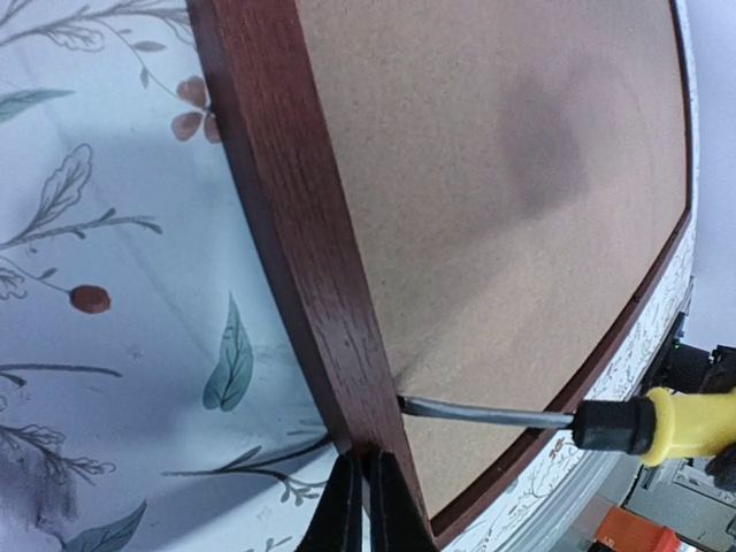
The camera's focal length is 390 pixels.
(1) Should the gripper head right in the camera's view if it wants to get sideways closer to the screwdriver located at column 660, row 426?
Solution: yes
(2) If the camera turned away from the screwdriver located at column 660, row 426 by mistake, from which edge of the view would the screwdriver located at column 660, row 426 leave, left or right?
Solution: right
